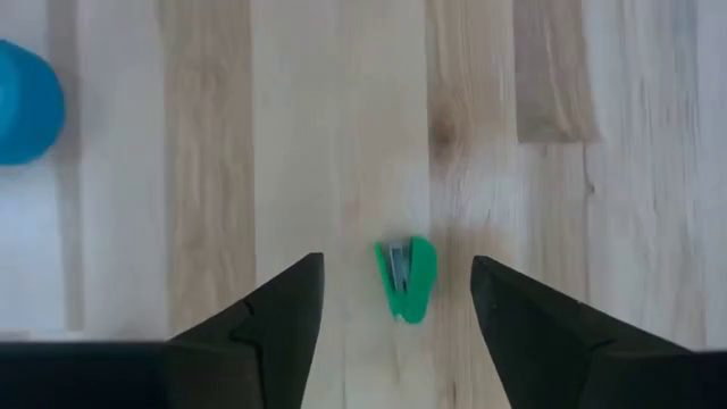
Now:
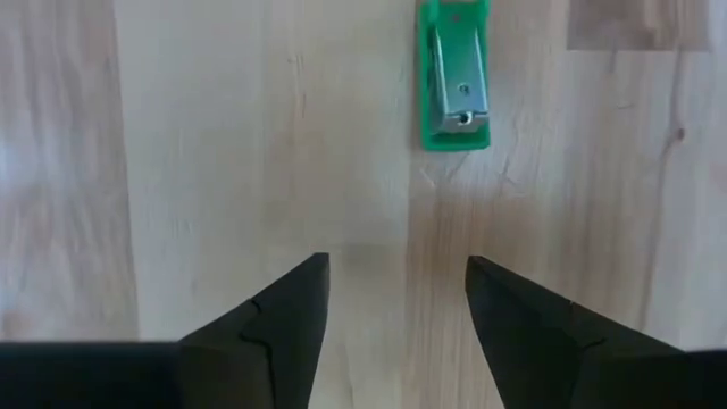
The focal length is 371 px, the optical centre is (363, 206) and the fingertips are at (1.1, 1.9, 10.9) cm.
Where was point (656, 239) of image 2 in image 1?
[588, 254]
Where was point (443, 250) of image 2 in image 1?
[454, 262]
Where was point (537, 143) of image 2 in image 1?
[507, 197]
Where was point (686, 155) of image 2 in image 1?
[599, 202]
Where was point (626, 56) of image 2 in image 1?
[553, 146]
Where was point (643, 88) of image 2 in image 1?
[566, 163]
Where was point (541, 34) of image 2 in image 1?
[503, 137]
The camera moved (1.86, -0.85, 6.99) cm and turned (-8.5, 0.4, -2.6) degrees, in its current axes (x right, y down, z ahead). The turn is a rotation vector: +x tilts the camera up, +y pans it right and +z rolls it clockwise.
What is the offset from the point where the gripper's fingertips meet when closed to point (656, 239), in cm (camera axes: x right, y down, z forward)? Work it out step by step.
In image 1: (588, 254)
Lens distortion: small
Corrected for the turn = (588, 254) rotated by (8.5, -0.4, 2.6) degrees = (581, 209)
Disparity in x = 581 - 656 = -75 px
Pixels from centre = 581 - 363 = 218 px
Depth = (focal length * move right - pixels from centre * move ahead) / disparity = (371 * 1.86 - 218 * 6.99) / (-75) = (690.06 - 1523.82) / (-75) = -833.76 / (-75) = 11.1 cm
Right of the camera = (x - centre x) * depth / focal length = (656 - 363) * 11.1 / 371 = 8.8 cm
Down from the camera = (y - centre y) * depth / focal length = (239 - 206) * 11.1 / 371 = 1.0 cm
Offset = (right, down, depth) - fingertips = (8.8, 1.0, 11.1) - (1.1, 1.9, 10.9) = (7.7, -0.9, 0.2) cm
If I closed now, would that point be between the fingertips? no
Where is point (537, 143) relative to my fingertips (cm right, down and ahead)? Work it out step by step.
In image 1: (507, 197)
Lens distortion: small
Corrected for the turn = (507, 197) rotated by (8.5, -0.4, 2.6) degrees = (507, 148)
Disparity in x = 507 - 537 = -30 px
Pixels from centre = 507 - 363 = 144 px
Depth = (focal length * move right - pixels from centre * move ahead) / disparity = (371 * 1.86 - 144 * 6.99) / (-30) = (690.06 - 1006.56) / (-30) = -316.5 / (-30) = 10.6 cm
Right of the camera = (x - centre x) * depth / focal length = (537 - 363) * 10.6 / 371 = 5.0 cm
Down from the camera = (y - centre y) * depth / focal length = (143 - 206) * 10.6 / 371 = -1.8 cm
Offset = (right, down, depth) - fingertips = (5.0, -1.8, 10.6) - (1.1, 1.9, 10.9) = (3.9, -3.7, -0.3) cm
If I closed now, would that point be between the fingertips? no
